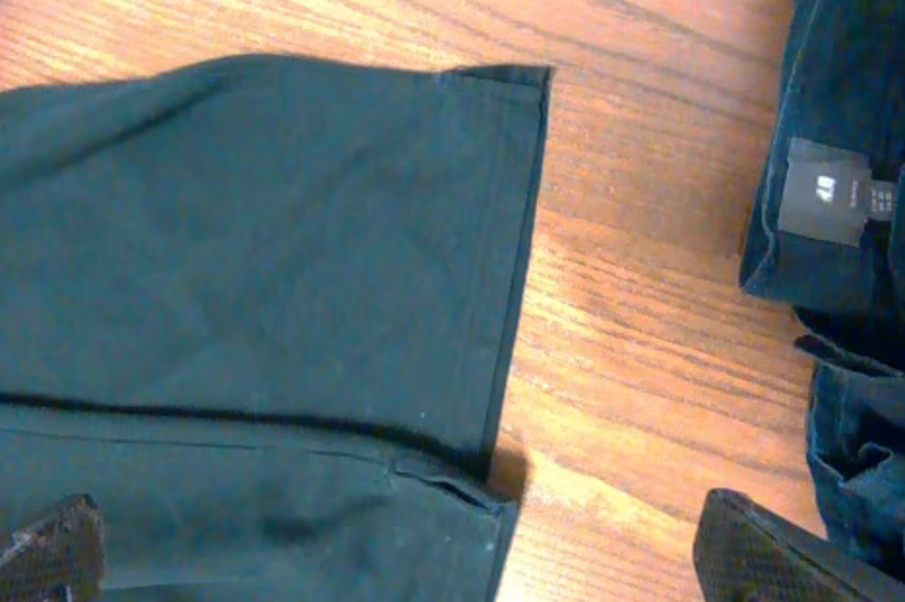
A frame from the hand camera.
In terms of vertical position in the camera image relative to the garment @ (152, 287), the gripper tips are further down.
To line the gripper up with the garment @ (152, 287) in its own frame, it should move 122 millimetres left and 47 millimetres down.
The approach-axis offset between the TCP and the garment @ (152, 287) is 218 millimetres.
